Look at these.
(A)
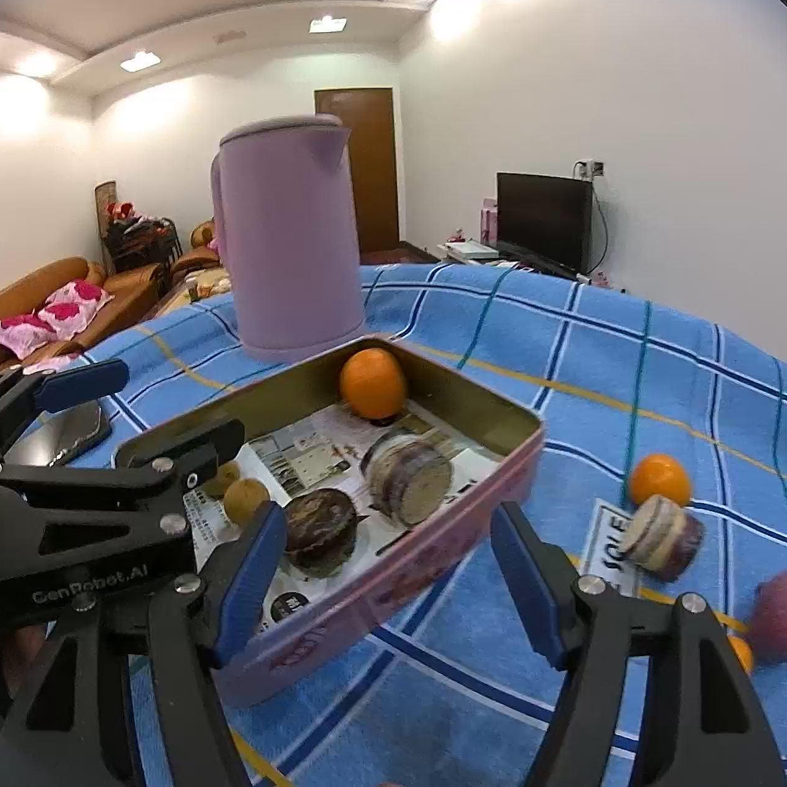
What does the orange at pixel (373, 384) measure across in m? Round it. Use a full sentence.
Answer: The span of the orange at pixel (373, 384) from edge to edge is 0.04 m.
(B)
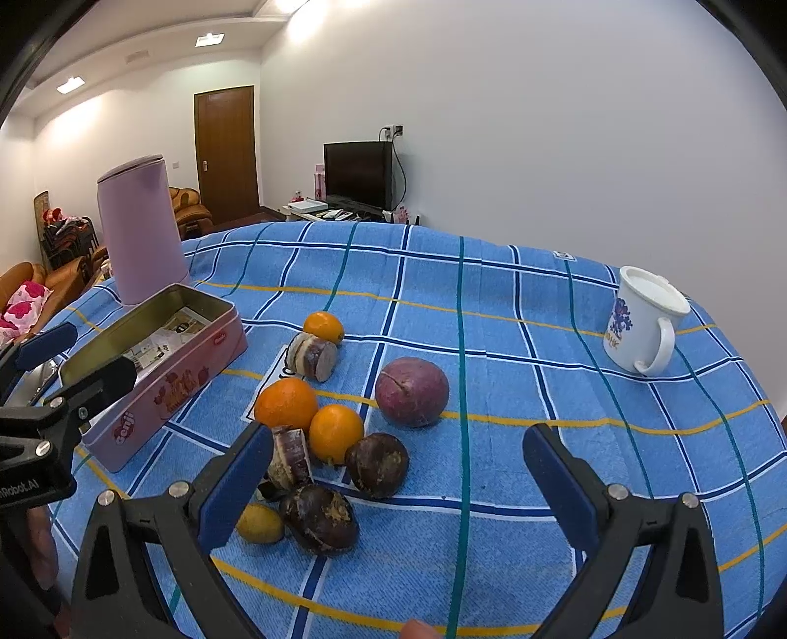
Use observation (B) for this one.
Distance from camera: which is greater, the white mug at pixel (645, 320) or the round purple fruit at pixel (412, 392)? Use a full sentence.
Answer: Ranking the white mug at pixel (645, 320) and the round purple fruit at pixel (412, 392) by depth, the farther comes out as the white mug.
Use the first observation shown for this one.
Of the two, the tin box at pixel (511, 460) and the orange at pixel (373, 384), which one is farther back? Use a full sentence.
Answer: Of the tin box at pixel (511, 460) and the orange at pixel (373, 384), the more distant from the viewpoint is the orange.
